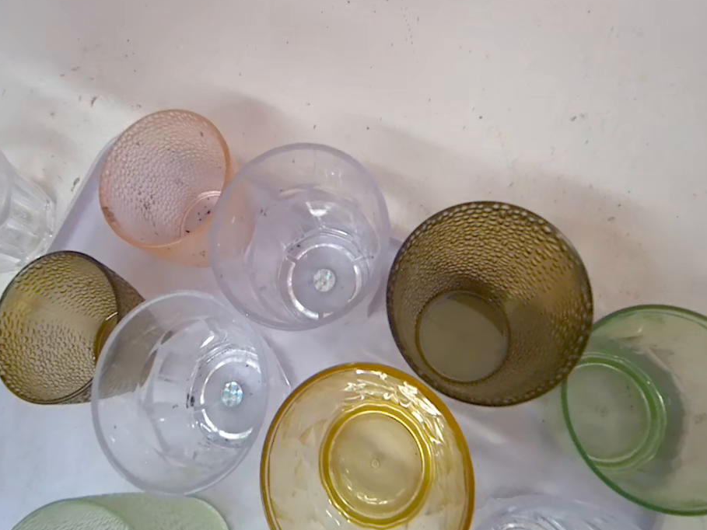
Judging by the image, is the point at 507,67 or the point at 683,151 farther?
the point at 507,67

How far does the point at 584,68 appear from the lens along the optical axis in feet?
1.138

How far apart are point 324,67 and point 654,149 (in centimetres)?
20.9

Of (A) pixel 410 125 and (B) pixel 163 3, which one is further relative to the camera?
(B) pixel 163 3

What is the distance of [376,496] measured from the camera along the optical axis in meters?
0.282

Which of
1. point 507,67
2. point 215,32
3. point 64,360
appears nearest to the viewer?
point 64,360

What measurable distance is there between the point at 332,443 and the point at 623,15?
1.004 ft

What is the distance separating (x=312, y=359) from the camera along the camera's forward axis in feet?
1.020

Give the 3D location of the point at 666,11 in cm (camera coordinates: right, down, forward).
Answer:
(19.0, -14.7, 35.2)

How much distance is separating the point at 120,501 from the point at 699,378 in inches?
10.06

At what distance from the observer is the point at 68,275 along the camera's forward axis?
25.7 centimetres

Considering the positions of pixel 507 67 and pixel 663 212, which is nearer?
pixel 663 212

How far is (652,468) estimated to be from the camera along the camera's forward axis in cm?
26.9

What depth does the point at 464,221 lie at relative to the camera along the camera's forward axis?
9.17 inches

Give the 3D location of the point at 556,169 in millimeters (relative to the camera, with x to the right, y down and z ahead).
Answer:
(118, -54, 331)

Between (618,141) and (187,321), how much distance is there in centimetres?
26.9

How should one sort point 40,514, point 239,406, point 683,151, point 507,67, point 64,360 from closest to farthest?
1. point 40,514
2. point 64,360
3. point 239,406
4. point 683,151
5. point 507,67

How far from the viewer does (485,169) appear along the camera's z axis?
13.19 inches

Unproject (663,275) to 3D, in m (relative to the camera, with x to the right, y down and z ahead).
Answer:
(0.166, 0.006, 0.310)

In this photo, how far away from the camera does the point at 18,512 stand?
0.302 meters

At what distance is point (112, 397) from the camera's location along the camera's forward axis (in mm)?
236

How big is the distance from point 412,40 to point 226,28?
0.450 ft

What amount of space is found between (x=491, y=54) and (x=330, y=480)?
0.880ft
